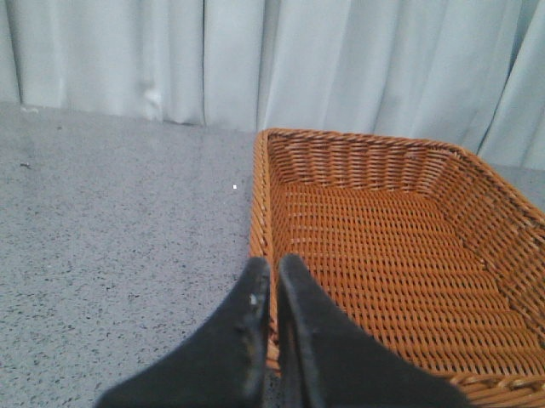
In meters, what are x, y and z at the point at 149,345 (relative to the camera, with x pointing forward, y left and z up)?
(0.266, 0.078, -0.100)

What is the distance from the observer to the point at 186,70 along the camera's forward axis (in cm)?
60.7

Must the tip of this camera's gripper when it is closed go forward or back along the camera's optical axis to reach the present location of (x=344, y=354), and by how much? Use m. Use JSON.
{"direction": "back", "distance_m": 0.052}

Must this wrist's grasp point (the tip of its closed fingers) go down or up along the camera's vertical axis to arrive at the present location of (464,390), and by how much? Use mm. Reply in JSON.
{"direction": "down", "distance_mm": 55}

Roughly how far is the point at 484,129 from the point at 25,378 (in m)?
0.629

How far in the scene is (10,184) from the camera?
42.5 centimetres

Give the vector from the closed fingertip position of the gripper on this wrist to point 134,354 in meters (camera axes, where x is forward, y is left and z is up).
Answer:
(0.141, 0.084, -0.069)

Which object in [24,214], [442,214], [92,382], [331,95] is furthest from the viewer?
[331,95]

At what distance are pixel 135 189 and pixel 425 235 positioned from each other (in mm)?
297

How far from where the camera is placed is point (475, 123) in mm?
622

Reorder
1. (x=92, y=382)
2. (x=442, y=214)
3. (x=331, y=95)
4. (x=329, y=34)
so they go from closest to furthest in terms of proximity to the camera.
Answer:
(x=92, y=382)
(x=442, y=214)
(x=329, y=34)
(x=331, y=95)

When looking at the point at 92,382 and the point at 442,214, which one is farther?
the point at 442,214

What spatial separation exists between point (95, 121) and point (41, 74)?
11.0cm

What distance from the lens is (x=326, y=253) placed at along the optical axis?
0.362 m

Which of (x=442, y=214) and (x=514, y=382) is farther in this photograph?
(x=442, y=214)

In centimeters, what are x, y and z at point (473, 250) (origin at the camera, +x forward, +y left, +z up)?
(38.7, -18.3, -5.8)

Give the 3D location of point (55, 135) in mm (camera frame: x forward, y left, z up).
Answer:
(547, 281, 67)

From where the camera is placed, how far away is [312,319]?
0.254 feet

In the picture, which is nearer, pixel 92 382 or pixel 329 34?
pixel 92 382

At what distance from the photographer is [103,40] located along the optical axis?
1.962ft

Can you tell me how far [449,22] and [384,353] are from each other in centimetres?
59.8

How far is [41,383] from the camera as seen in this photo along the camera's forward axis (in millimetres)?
234

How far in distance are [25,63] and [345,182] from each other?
1.633 feet

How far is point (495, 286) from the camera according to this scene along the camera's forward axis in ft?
1.129

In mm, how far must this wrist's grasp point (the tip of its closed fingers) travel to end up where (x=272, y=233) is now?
184

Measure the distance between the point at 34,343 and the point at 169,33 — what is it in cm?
45.2

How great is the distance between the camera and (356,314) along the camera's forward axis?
297mm
